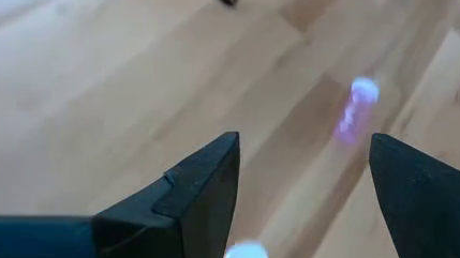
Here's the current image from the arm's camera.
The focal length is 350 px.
Operator: Hooking the pink bottle located at (365, 93) and towing it leftward across the picture would take it which way, away from the centre or toward the centre?
Robot: toward the centre
Operator: If you push the pink bottle located at (365, 93) sideways from its left side, as seen from the camera, does it move away from the gripper or toward the gripper?
Robot: away from the gripper
